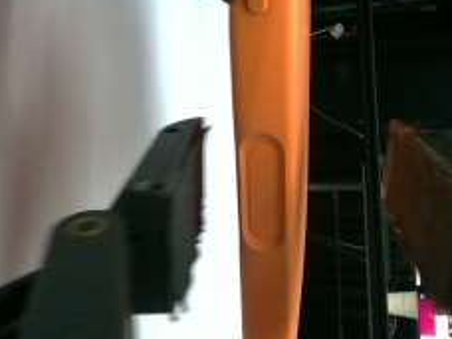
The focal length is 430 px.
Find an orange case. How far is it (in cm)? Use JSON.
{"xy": [272, 10], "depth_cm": 7.9}
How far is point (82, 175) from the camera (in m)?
0.156
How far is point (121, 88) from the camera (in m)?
0.182
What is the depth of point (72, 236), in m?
0.060
